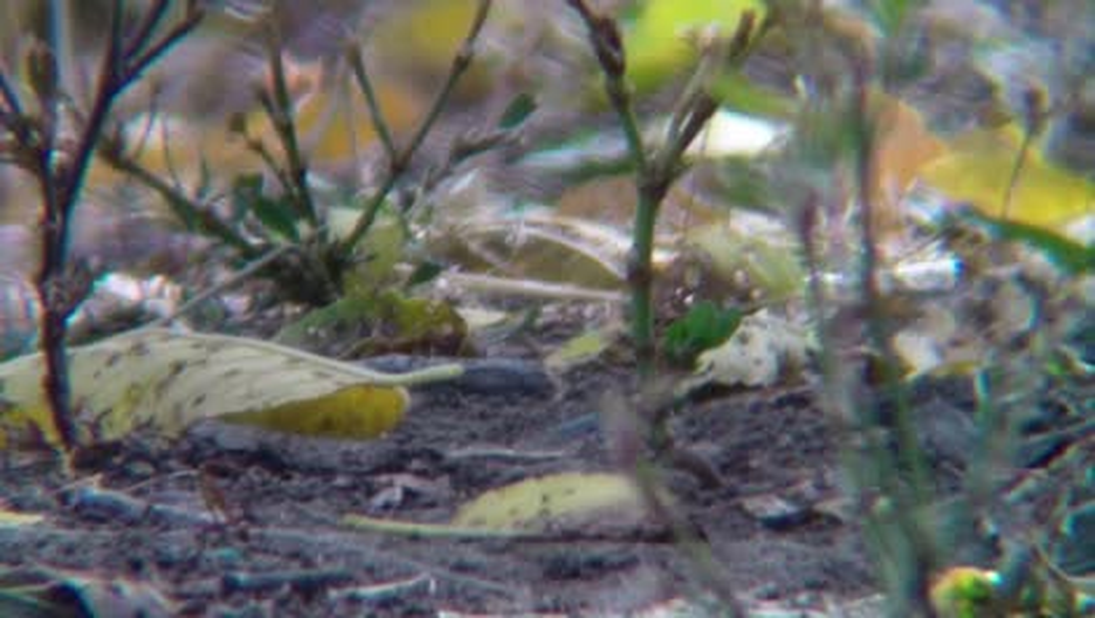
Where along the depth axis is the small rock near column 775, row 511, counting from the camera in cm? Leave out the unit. 37.7
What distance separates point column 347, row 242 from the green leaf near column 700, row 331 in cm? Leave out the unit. 14.8
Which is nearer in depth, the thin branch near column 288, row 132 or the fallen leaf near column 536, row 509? fallen leaf
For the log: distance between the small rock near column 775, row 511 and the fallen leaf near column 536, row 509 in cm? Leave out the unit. 4.4
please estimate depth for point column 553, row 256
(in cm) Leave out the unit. 53.7
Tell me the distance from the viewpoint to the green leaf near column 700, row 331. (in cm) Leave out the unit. 38.9
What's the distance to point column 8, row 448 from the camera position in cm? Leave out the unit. 42.7
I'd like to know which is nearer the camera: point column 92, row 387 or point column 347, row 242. point column 92, row 387
